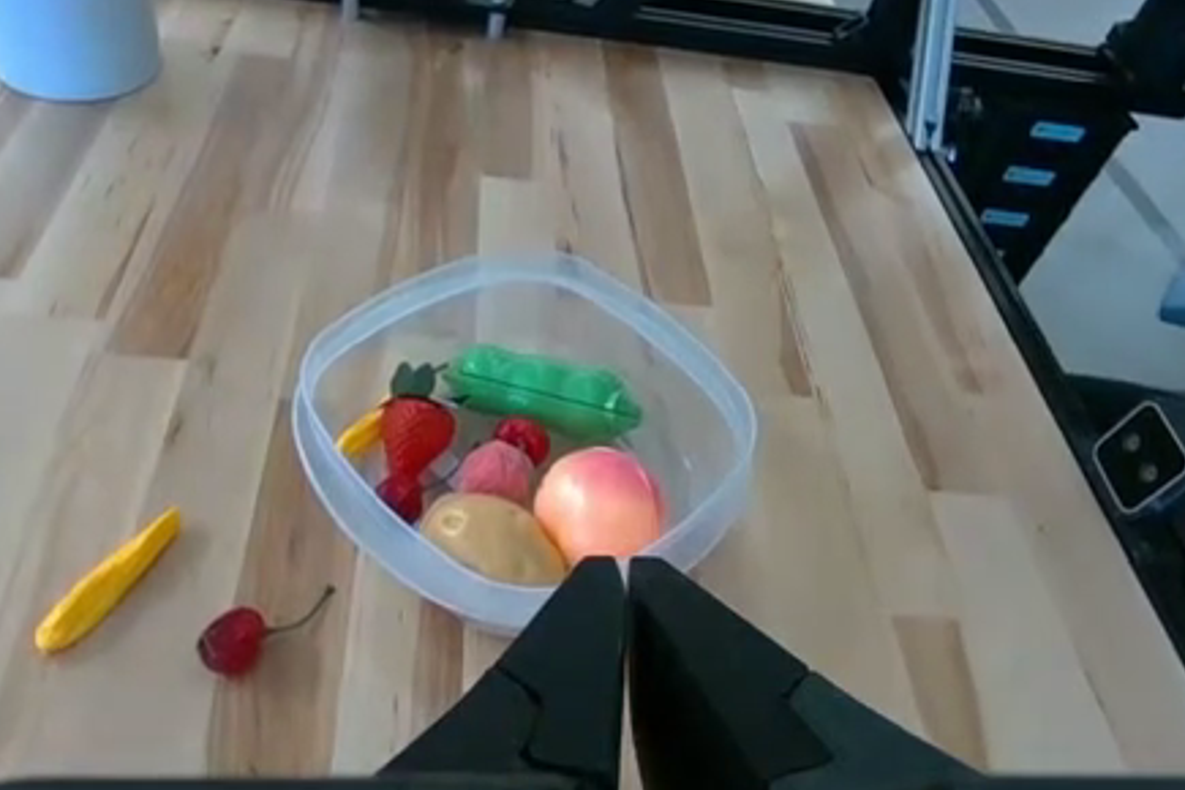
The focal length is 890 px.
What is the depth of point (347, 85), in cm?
57.5
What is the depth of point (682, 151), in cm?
58.8
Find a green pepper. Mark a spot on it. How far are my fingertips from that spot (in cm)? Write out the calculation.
Where the fingertips would meet: pixel (638, 603), depth ≈ 11.0 cm
Green pepper: pixel (505, 382), depth ≈ 38.8 cm
Ahead = object depth - fingertip depth = 38.8 - 11.0 = 27.8 cm
Right of the fingertips ≈ -3.3 cm
Down from the fingertips ≈ -4.8 cm
Distance = sqrt(ahead^2 + right^2 + down^2) = sqrt(27.8^2 + (-3.3)^2 + (-4.8)^2) = 28.4 cm
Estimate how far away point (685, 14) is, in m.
0.677
